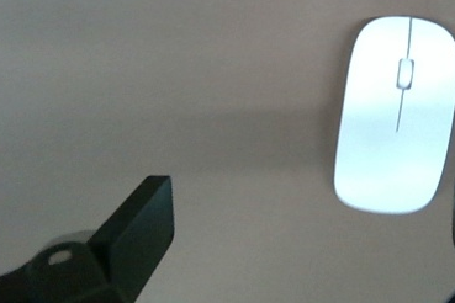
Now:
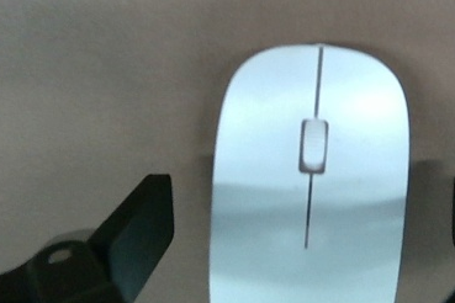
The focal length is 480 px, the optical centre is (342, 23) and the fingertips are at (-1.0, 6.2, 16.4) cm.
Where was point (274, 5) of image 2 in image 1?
out of view
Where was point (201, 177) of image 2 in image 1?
[332, 99]
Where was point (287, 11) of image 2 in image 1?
out of view
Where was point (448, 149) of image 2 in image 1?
out of view
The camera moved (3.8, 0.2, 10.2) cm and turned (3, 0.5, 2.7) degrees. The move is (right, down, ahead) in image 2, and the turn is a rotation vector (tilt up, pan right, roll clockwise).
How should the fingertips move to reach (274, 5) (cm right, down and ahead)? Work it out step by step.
Same point in image 1: out of view, so can't triangulate
Estimated depth ≈ 15.1 cm
Right of the camera = (x − centre x) × depth / focal length = (274 − 342) × 15.1 / 480 = -2.1 cm
Down from the camera = (y − centre y) × depth / focal length = (5 − 23) × 15.1 / 480 = -0.6 cm
From the fingertips = (right, down, depth) − fingertips = (-2.1, -0.6, 15.1) − (-1.0, 6.2, 16.4) = (-1.1, -6.8, -1.3) cm
Between the fingers? no
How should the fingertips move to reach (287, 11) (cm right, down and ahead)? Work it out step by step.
Same point in image 1: out of view, so can't triangulate
Estimated depth ≈ 15.1 cm
Right of the camera = (x − centre x) × depth / focal length = (287 − 342) × 15.1 / 480 = -1.7 cm
Down from the camera = (y − centre y) × depth / focal length = (11 − 23) × 15.1 / 480 = -0.4 cm
From the fingertips = (right, down, depth) − fingertips = (-1.7, -0.4, 15.1) − (-1.0, 6.2, 16.4) = (-0.7, -6.6, -1.3) cm
Between the fingers? no
